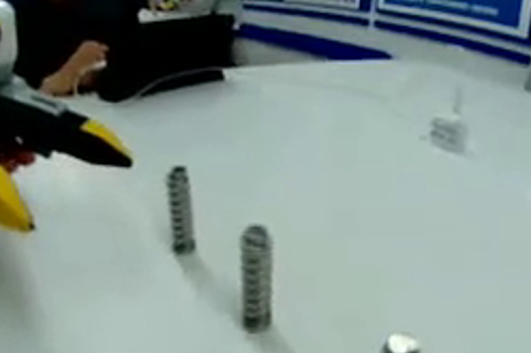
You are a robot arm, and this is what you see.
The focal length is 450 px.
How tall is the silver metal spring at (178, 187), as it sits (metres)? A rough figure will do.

0.06 meters

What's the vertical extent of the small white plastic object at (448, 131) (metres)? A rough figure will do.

0.04 meters

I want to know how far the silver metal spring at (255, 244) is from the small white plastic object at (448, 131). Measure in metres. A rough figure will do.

0.35 meters

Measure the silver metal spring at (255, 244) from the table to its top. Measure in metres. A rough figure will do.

0.06 meters

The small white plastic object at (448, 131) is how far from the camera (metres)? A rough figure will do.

0.50 meters

